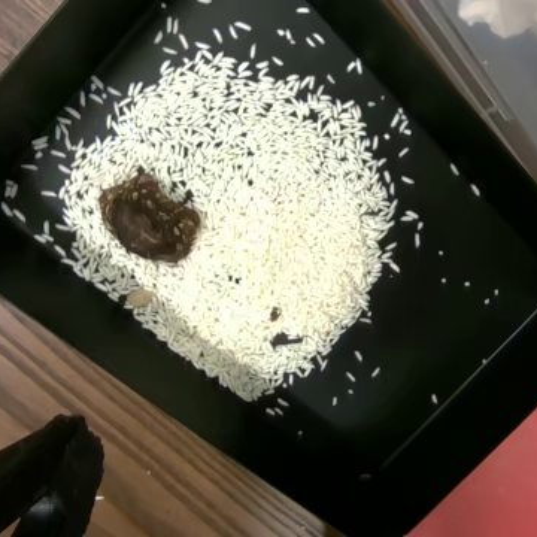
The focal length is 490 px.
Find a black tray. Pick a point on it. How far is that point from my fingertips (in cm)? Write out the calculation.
Where the fingertips would meet: at (327, 441), depth ≈ 9.5 cm
Black tray: at (385, 448), depth ≈ 28.2 cm
Ahead = object depth - fingertip depth = 28.2 - 9.5 = 18.7 cm
Right of the fingertips ≈ 3.2 cm
Down from the fingertips ≈ 7.0 cm
Total distance = sqrt(ahead^2 + right^2 + down^2) = sqrt(18.7^2 + 3.2^2 + 7.0^2) = 20.2 cm
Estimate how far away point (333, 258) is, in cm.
24.7
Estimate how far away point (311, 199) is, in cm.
23.8
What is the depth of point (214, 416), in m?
0.239
